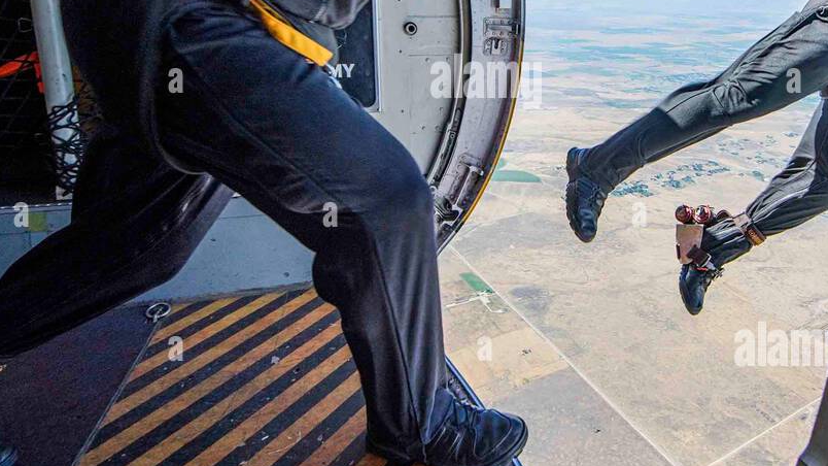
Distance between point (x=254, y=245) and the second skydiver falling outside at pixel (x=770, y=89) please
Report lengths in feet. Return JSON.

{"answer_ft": 4.7}

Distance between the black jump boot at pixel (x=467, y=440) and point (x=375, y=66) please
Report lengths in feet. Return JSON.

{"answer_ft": 3.6}

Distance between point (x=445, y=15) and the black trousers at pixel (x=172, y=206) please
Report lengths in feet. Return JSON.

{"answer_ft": 3.6}

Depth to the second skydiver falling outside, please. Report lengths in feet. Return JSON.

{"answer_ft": 6.1}

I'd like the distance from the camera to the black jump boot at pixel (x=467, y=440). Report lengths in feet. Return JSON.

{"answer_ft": 4.2}

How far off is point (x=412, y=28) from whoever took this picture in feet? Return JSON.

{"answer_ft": 6.9}

